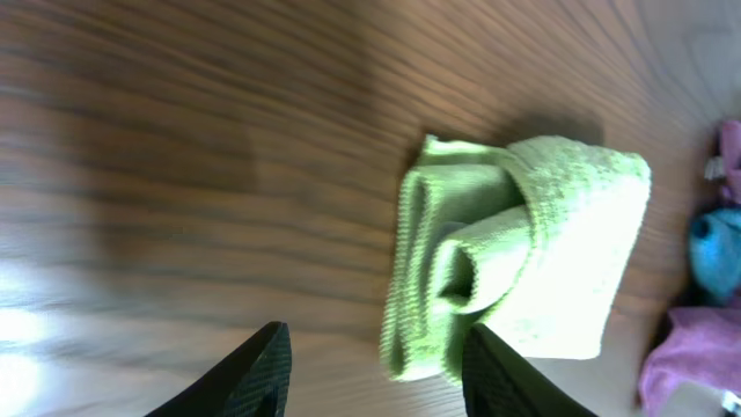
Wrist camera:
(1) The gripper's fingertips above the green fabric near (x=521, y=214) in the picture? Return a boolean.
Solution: False.
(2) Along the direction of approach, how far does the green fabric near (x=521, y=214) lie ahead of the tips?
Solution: Something like 67 mm.
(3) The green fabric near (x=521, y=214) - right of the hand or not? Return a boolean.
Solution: true
